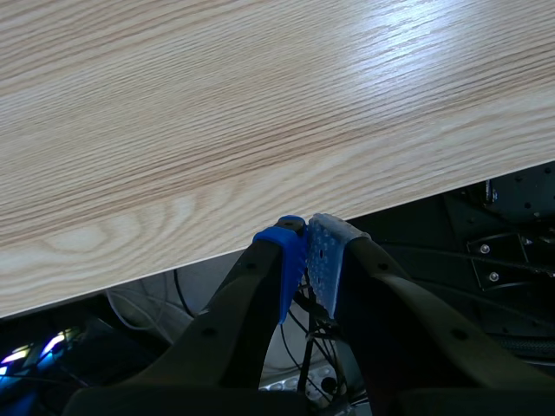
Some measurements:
<question>distance camera the surface at (135, 309)
Report lengths in millimetres. A rough figure will do.</question>
<answer>893</answer>
<question>how far away is the surface at (98, 211) from the camera in this shot
Report lengths in millimetres. A rough figure will do.</question>
<answer>179</answer>
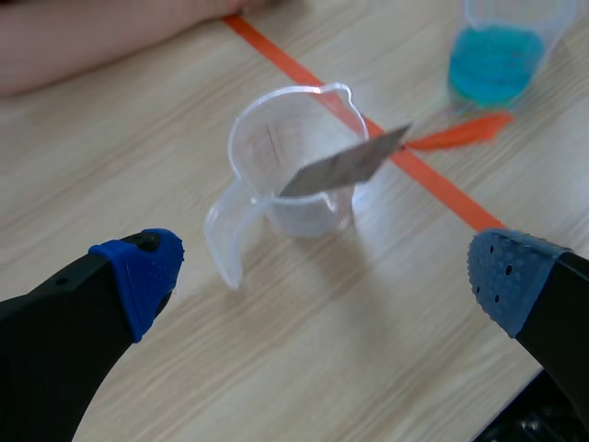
<question>distance camera the surface at (48, 86)
Report lengths in millimetres. A rough figure will do.</question>
<answer>435</answer>
<question>how far away is the surface at (562, 72) from the camera in this shot
Report lengths in millimetres. A rough figure will do.</question>
<answer>347</answer>
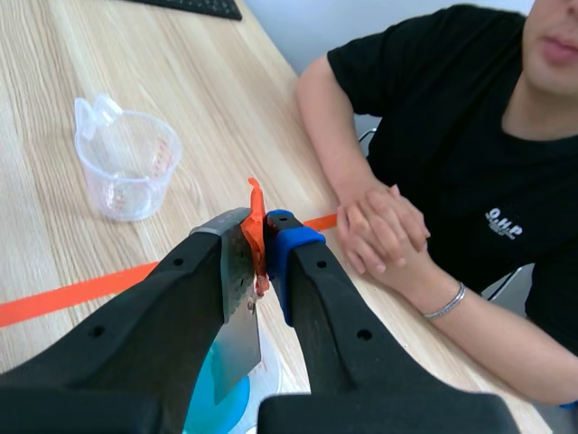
<question>distance camera the surface at (91, 44)
Report lengths in millimetres. A rough figure will do.</question>
<answer>511</answer>
<question>how far away is the surface at (462, 34) from the camera in this shot
Report lengths in millimetres. A rough figure will do.</question>
<answer>509</answer>
